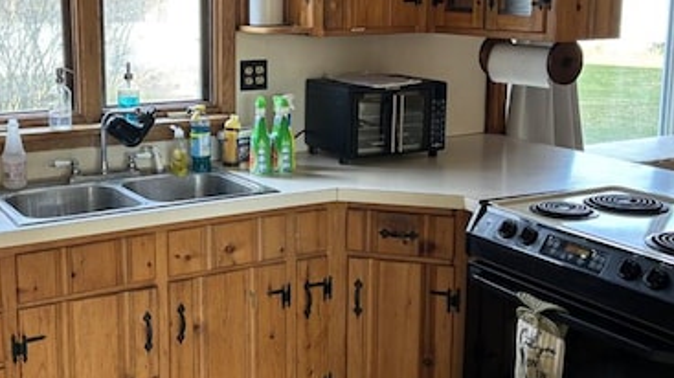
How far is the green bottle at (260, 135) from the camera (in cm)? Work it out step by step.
Edge pixels: (260, 95), (260, 175)
Real size ~ 27.5 cm
Size in the image = 175 - 95 = 80 px
Focal length ~ 890 px
Distance from the camera = focal length * real size / size in the image = 890 * 27.5 / 80 = 305.9 cm
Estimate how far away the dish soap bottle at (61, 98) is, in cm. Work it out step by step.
Edge pixels: (59, 67), (60, 130)
Real size ~ 21.4 cm
Size in the image = sqrt((60 - 59)**2 + (130 - 67)**2) = 63 px
Distance from the camera = focal length * real size / size in the image = 890 * 21.4 / 63 = 302.3 cm
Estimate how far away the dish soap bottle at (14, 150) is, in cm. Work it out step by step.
Edge pixels: (12, 118), (14, 190)
Real size ~ 23.1 cm
Size in the image = sqrt((14 - 12)**2 + (190 - 118)**2) = 72 px
Distance from the camera = focal length * real size / size in the image = 890 * 23.1 / 72 = 285.5 cm
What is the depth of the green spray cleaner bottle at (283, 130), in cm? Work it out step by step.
Edge pixels: (280, 95), (284, 175)
Real size ~ 27.6 cm
Size in the image = sqrt((284 - 280)**2 + (175 - 95)**2) = 80 px
Distance from the camera = focal length * real size / size in the image = 890 * 27.6 / 80 = 307.1 cm
